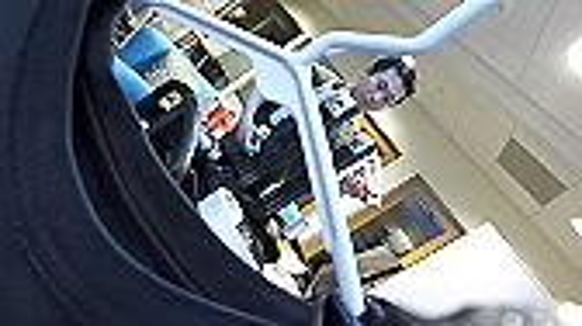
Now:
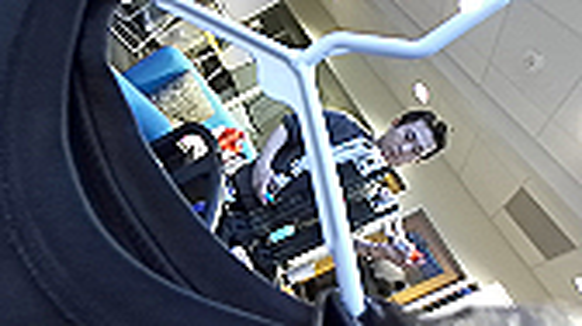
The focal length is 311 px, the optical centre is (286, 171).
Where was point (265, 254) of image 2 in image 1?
[255, 206]
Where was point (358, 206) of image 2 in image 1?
[338, 152]
